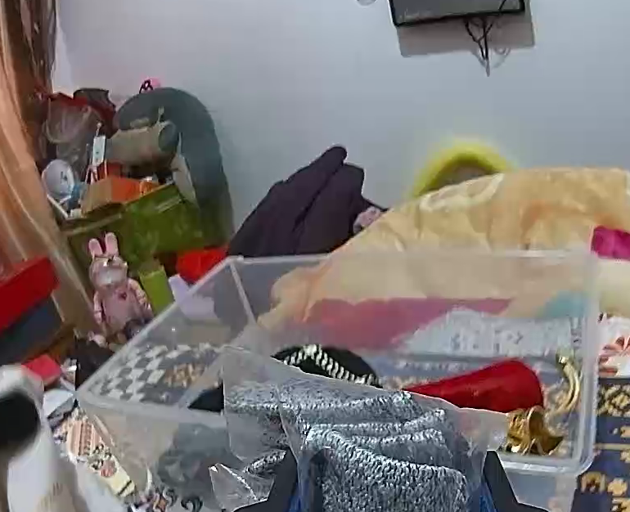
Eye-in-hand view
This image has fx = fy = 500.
Operator: Given the spot at (186, 384) and the spot at (488, 31), return the one farther from the camera.
Robot: The spot at (488, 31).
Operator: Give me the range from the camera to the spot at (564, 15). In feet, please.
Robot: 4.1 ft.
Operator: Give an estimate of the distance between the spot at (371, 231) and the spot at (564, 15). In feet, please.
Robot: 3.2 ft.
Operator: Distance between the spot at (177, 54) and the spot at (567, 61) please
In feet, please.
Robot: 4.6 ft.
Operator: Tell me the distance from the viewpoint to the spot at (567, 61). In feet, please.
Robot: 4.3 ft.
Operator: Okay, how far behind the spot at (371, 231) does the spot at (50, 267) sit, in feet?
Robot: 0.9 ft.
Operator: What depth does the camera see the spot at (177, 54) at, in feet?
Robot: 6.0 ft.
Operator: Judging from the image, how far is the spot at (488, 31) from the spot at (186, 384), in feet?
Robot: 4.7 ft.
